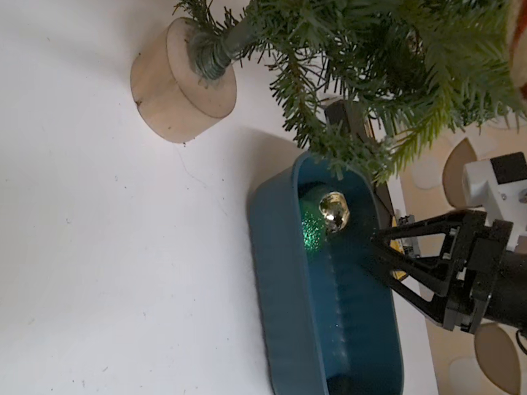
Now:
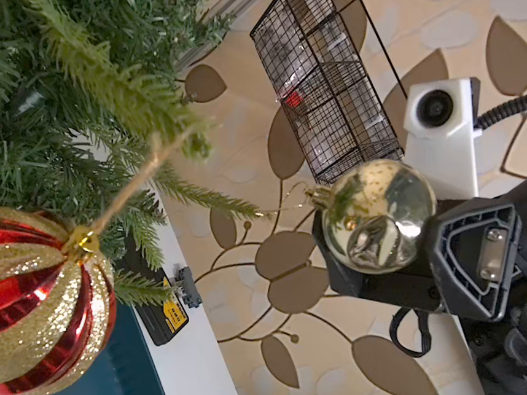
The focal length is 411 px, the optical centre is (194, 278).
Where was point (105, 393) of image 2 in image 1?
[325, 320]
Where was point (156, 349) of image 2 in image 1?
hidden
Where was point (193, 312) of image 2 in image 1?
hidden
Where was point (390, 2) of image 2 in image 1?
out of view
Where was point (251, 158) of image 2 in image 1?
out of view
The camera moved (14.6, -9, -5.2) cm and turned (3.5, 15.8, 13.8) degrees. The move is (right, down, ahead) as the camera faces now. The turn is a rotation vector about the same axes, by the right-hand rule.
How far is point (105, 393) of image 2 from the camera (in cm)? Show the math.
In image 1: (325, 320)
Lens distortion: small, but non-square pixels can throw off triangulation
Depth ≈ 54.4 cm
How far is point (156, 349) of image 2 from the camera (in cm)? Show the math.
In image 1: hidden, so can't triangulate
Depth ≈ 66.0 cm
